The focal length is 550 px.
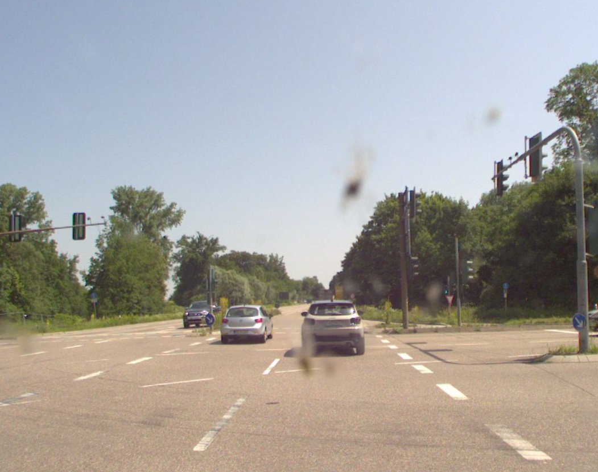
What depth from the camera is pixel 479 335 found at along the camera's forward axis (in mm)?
21469

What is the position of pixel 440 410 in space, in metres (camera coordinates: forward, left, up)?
(7.07, -1.90, -2.30)

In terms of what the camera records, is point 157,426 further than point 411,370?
No

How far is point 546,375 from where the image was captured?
990 centimetres

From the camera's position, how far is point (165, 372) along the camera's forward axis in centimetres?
1210

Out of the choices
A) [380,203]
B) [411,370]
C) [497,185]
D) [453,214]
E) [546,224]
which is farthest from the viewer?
[380,203]

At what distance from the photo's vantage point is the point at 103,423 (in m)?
6.96

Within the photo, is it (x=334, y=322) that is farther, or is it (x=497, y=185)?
(x=497, y=185)

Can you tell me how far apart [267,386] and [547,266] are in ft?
115

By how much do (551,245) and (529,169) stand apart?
25936 mm

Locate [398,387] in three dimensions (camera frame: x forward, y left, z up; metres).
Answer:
(9.08, -1.72, -2.55)

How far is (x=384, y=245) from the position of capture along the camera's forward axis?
63.7m

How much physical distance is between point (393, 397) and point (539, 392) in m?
2.25

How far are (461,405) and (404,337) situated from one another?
15.5 meters

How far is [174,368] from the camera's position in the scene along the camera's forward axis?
1278 cm

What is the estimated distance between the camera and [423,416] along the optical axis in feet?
22.2

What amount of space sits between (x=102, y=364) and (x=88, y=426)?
26.6 ft

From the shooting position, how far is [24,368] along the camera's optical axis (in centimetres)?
1455

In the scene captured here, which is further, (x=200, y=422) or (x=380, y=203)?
(x=380, y=203)

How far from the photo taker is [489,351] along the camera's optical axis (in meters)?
14.7

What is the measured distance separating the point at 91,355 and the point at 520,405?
564 inches

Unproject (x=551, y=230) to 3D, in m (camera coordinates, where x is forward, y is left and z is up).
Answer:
(39.74, -18.52, 0.35)

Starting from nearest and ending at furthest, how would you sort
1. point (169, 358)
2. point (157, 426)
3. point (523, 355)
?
point (157, 426) < point (523, 355) < point (169, 358)
